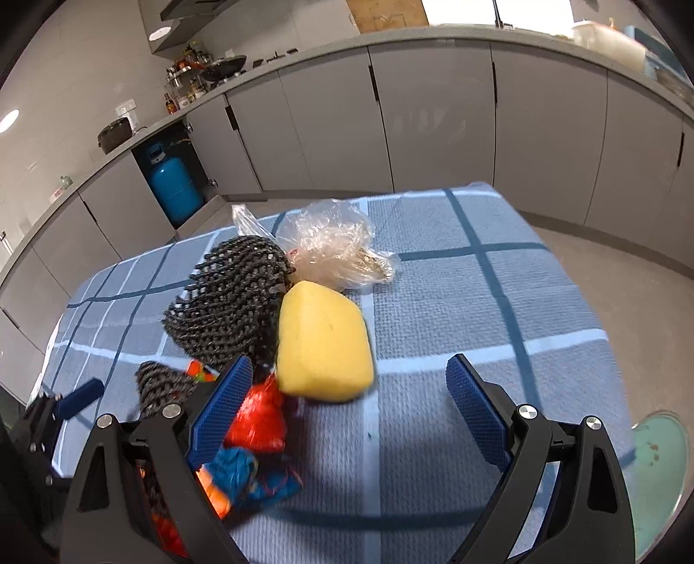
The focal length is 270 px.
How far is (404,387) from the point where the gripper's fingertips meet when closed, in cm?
5.6

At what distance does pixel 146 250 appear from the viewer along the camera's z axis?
4.219 feet

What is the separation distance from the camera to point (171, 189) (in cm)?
142.2

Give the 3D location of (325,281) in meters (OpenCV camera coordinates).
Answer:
(-0.016, -0.003, 0.201)

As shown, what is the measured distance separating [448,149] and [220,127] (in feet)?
4.030

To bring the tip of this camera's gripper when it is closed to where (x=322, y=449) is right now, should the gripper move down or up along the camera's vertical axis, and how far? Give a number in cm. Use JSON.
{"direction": "down", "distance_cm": 6.6}

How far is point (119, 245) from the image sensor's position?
1103mm

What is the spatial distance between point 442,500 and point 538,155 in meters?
1.035

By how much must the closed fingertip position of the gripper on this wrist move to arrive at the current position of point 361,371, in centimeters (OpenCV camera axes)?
(0.7, 1.3, 2.2)

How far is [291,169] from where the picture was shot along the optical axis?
4.197 ft

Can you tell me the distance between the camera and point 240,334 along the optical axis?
0.175 meters

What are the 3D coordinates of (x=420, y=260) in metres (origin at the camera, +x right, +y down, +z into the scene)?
(0.065, -0.023, 0.235)

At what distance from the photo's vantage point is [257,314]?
17.4 cm

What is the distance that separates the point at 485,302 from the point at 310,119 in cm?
113.9

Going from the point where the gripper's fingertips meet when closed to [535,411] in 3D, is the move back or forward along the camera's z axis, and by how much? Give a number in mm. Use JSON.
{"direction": "back", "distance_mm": 65}

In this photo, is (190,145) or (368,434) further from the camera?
(190,145)

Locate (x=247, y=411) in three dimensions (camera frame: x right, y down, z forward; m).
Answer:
(-0.055, 0.069, 0.129)

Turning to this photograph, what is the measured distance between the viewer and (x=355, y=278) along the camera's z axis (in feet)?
0.674

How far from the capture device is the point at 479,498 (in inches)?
3.97

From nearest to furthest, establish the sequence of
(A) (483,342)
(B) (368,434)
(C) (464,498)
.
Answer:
(C) (464,498) → (B) (368,434) → (A) (483,342)

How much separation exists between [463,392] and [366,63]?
3.470ft

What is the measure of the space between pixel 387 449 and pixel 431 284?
0.433 ft

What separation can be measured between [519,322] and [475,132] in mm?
886

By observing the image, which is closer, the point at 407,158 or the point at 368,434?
the point at 368,434

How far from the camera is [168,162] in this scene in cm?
135.7

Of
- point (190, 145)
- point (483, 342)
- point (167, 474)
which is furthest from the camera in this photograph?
point (190, 145)

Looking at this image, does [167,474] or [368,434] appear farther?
[368,434]
